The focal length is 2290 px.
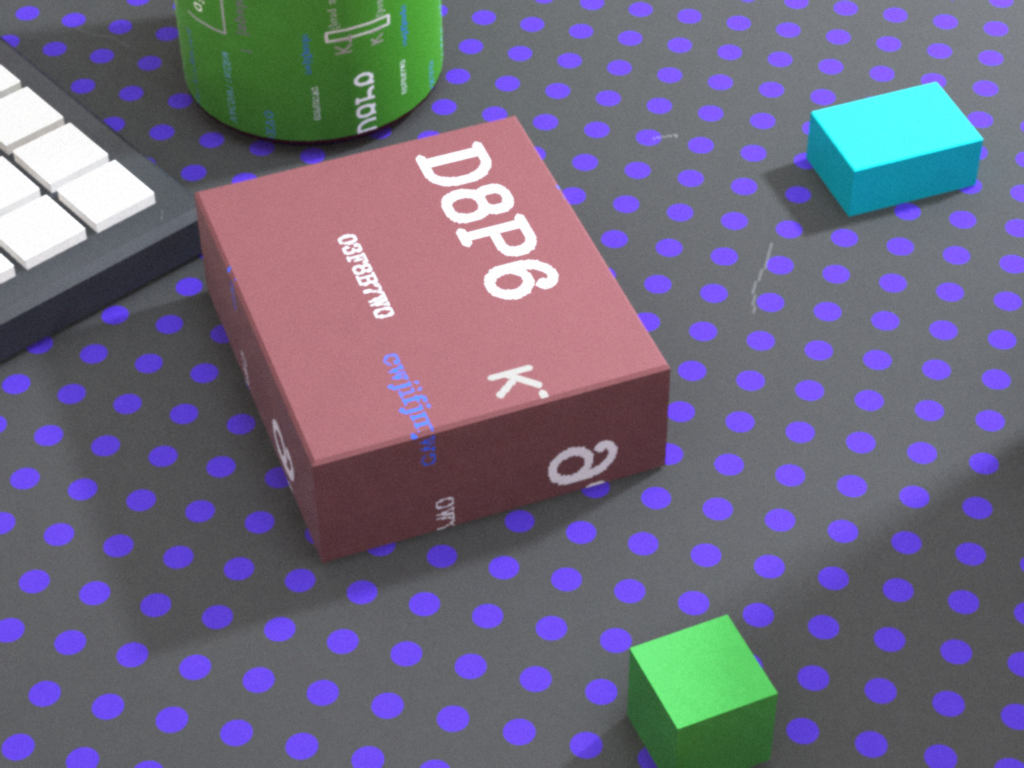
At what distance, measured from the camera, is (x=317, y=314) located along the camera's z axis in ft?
1.58

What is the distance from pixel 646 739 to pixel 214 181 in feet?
0.65

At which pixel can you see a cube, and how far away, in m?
[701,699], 0.420 m

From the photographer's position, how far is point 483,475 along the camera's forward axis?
0.47 metres

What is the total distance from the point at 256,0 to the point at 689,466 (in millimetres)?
152

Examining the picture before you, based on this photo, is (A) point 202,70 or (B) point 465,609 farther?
(A) point 202,70

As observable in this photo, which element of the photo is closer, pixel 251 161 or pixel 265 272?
pixel 265 272

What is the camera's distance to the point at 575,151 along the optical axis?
1.858 ft

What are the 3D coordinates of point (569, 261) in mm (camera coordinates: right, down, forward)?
(12, -26, 491)

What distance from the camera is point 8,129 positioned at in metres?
0.55

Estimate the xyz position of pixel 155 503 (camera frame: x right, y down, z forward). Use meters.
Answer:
(-0.075, 0.025, 0.484)

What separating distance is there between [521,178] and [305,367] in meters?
0.07

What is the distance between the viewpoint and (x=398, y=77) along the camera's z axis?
56.0 cm

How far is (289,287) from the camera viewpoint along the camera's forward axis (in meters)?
0.49

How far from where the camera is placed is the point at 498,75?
589 mm

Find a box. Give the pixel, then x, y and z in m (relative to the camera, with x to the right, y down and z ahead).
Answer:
(430,335), at (-0.017, -0.010, 0.475)

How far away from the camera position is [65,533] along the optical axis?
478mm

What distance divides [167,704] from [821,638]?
5.10 inches
